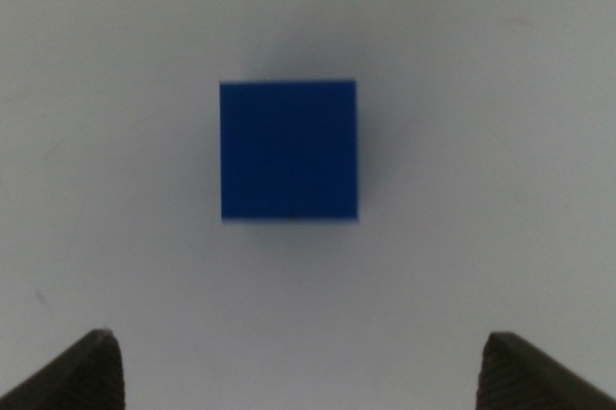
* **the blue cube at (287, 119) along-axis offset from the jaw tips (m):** 0.116
